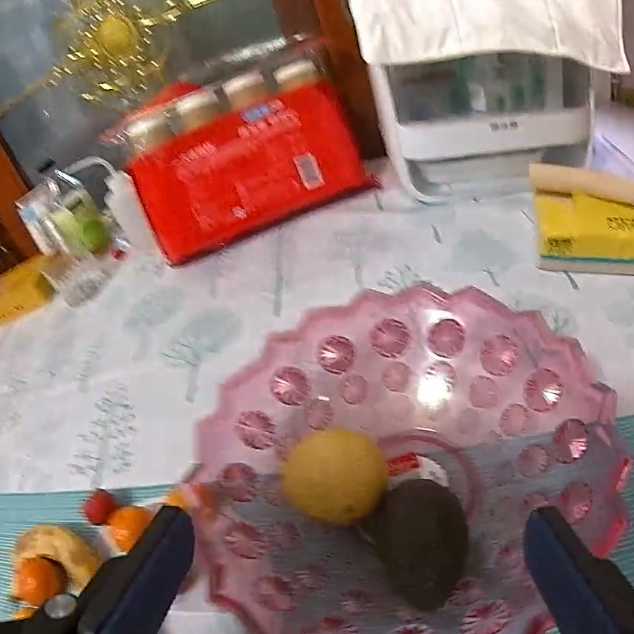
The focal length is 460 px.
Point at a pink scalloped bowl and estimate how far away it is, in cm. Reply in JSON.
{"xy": [507, 362], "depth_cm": 31.4}
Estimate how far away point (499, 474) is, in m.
0.300
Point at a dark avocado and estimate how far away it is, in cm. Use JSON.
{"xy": [425, 552], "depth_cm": 23.4}
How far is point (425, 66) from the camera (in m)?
0.386
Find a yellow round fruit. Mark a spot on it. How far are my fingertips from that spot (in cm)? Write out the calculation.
Where the fingertips would meet: pixel (362, 509), depth ≈ 12.9 cm
Yellow round fruit: pixel (333, 477), depth ≈ 25.8 cm
Forward = object depth − fingertip depth = 25.8 − 12.9 = 12.9 cm
Right of the fingertips ≈ -1.6 cm
Down from the fingertips ≈ 1.7 cm
Total distance = √(forward² + right² + down²) = √(12.9² + (-1.6)² + 1.7²) = 13.1 cm
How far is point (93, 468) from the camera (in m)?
0.393
